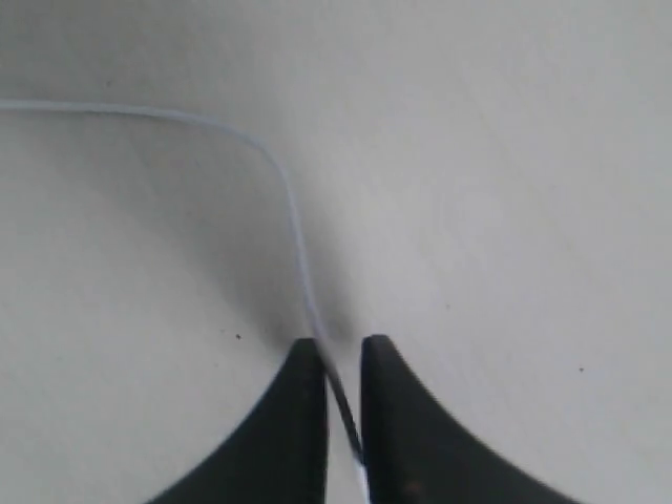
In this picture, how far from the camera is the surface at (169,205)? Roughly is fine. Relative to the camera, the surface at (169,205) sits at a depth of 14 cm.
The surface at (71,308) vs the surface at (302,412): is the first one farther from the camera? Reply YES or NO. YES
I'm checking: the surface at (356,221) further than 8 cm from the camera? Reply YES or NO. YES
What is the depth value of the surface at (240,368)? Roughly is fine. From where the picture was taken, the surface at (240,368) is about 14 cm away.
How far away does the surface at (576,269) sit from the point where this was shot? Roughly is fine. The camera is separated from the surface at (576,269) by 15 cm.
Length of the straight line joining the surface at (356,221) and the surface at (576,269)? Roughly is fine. A straight line from the surface at (356,221) to the surface at (576,269) would be 6 cm long.
